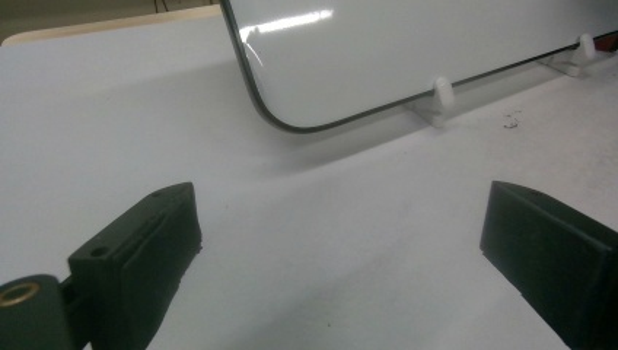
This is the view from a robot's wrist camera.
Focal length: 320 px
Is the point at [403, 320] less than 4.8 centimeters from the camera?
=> no
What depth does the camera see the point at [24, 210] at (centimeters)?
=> 11.5 centimeters
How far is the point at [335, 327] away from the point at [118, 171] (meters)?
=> 0.104 meters
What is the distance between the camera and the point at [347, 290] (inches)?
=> 4.1 inches
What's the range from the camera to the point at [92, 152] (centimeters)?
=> 13.4 centimeters
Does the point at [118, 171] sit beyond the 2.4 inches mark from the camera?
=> yes
